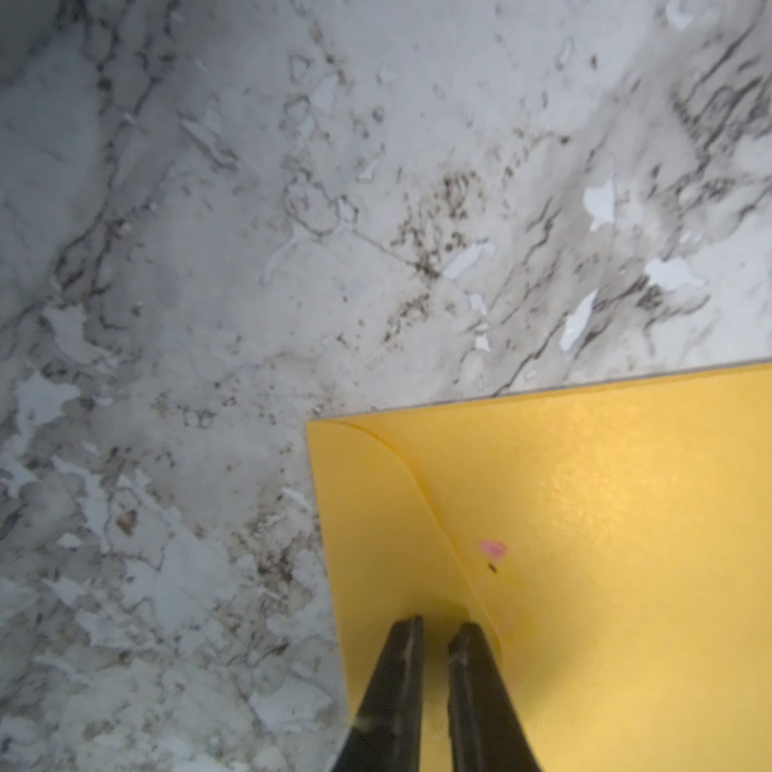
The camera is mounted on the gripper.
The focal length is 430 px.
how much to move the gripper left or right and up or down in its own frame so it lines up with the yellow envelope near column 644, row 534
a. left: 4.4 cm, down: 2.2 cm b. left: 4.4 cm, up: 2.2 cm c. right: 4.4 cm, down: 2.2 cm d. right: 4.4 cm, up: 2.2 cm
d
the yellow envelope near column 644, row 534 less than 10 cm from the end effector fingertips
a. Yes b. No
a
